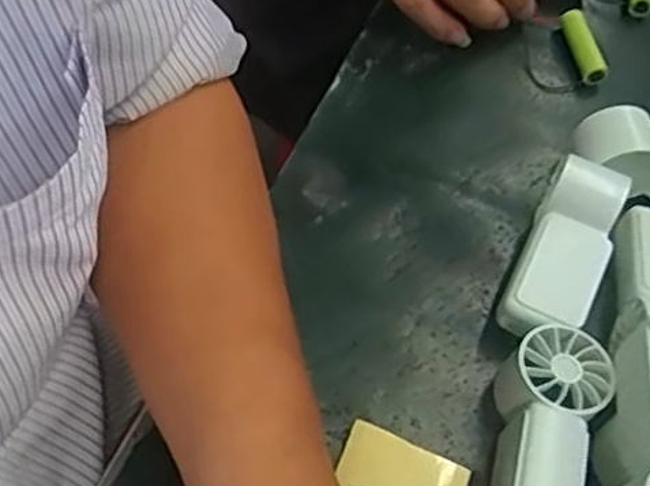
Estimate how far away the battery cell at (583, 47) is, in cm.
47.8
